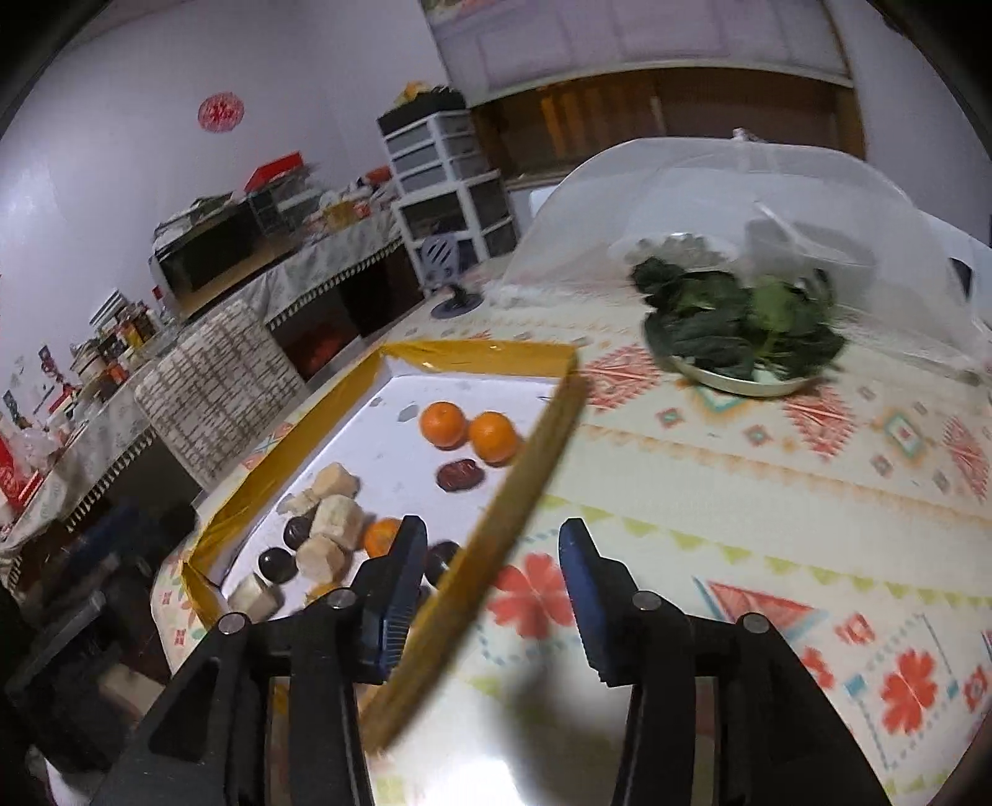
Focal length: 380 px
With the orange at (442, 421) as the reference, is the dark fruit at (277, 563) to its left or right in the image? left
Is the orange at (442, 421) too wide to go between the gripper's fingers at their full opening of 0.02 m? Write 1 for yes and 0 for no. 1
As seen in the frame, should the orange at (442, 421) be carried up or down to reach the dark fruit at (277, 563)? down
